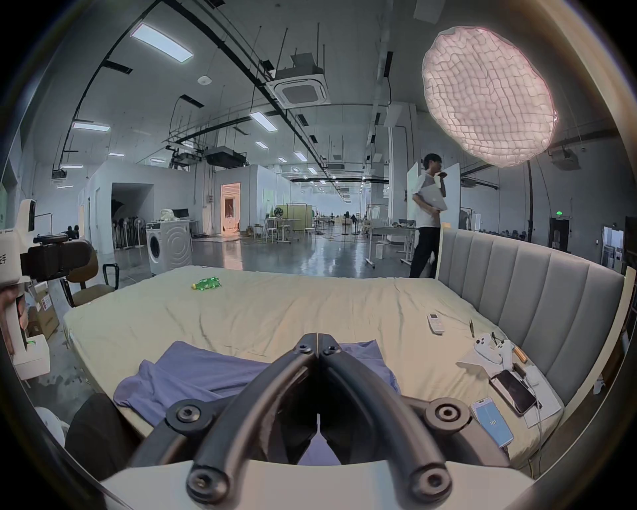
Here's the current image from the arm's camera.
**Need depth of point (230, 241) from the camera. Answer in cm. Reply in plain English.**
Seen from the camera, point (230, 241) lies at a depth of 615.0 cm.

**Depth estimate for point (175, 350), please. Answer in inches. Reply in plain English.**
Point (175, 350) has a depth from the camera of 16.5 in.

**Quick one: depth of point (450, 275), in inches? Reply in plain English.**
The camera sees point (450, 275) at a depth of 37.1 in.

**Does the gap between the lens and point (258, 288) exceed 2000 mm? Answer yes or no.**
no

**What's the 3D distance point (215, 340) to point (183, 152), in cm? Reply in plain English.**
The segment joining point (215, 340) and point (183, 152) has a length of 825.1 cm.

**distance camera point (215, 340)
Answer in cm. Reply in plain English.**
The z-distance from the camera to point (215, 340) is 51.7 cm.

